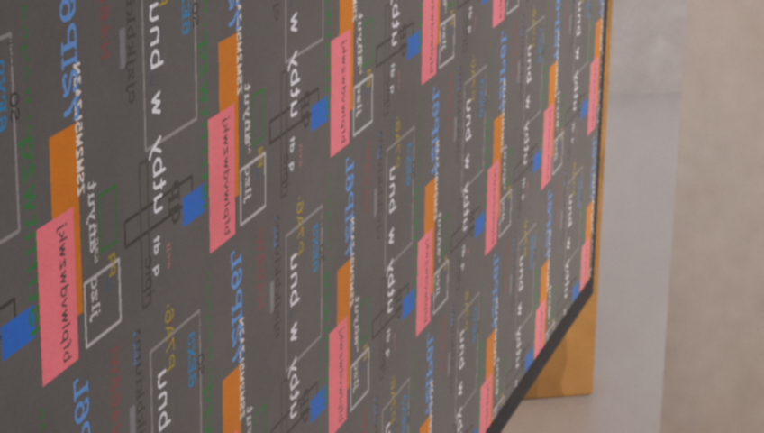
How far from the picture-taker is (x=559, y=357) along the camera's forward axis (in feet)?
10.109

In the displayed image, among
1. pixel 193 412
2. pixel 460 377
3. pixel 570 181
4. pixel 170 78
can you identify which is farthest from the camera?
pixel 570 181

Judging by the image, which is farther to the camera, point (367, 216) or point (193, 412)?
point (367, 216)

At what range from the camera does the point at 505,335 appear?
2.406ft

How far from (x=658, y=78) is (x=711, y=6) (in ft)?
11.836

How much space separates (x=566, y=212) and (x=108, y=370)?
0.431 m

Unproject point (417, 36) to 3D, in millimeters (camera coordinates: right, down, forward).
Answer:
(10, -52, 583)

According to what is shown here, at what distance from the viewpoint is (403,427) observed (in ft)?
2.018

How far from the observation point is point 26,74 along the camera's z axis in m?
0.355

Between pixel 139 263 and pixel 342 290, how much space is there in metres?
0.138

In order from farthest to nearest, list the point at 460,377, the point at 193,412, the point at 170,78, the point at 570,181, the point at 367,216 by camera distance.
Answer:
the point at 570,181 → the point at 460,377 → the point at 367,216 → the point at 193,412 → the point at 170,78

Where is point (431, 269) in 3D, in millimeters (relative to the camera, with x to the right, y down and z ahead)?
(15, 17, 625)

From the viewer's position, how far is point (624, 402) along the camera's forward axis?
121.68 inches

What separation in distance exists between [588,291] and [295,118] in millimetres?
408

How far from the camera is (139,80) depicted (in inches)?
15.78

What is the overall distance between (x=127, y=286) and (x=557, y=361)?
2703 millimetres

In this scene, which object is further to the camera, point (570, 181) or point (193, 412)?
point (570, 181)

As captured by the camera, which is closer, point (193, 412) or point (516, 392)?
point (193, 412)

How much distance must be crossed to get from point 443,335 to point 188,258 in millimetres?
224

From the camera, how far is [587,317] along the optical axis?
10.072ft

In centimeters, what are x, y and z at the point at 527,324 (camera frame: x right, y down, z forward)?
(5.6, 4.1, 76.6)

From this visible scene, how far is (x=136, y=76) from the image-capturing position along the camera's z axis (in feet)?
1.310

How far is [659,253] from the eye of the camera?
3755mm
